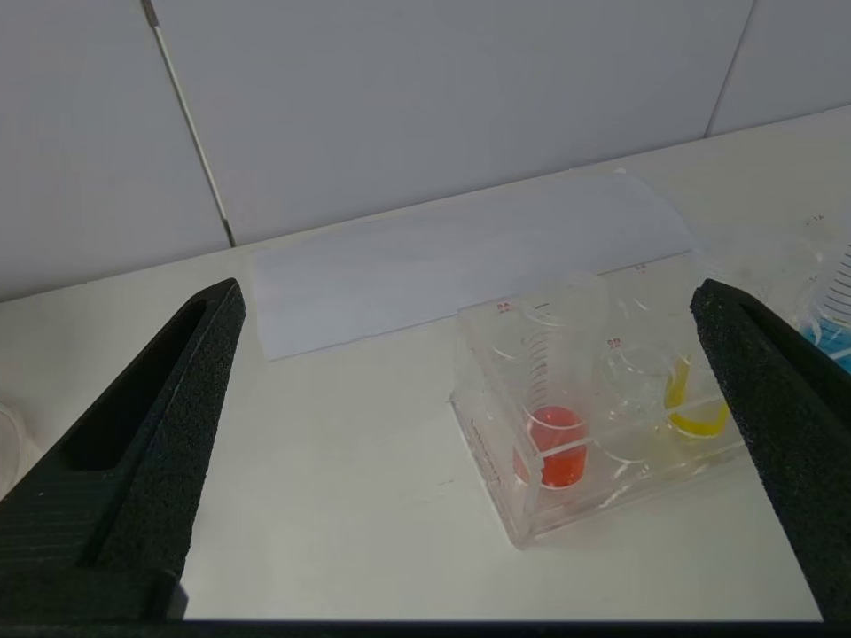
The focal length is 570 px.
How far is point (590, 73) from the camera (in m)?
0.412
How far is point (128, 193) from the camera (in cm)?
36.2
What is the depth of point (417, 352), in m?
0.347
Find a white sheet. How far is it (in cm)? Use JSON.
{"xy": [381, 276], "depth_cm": 38.9}
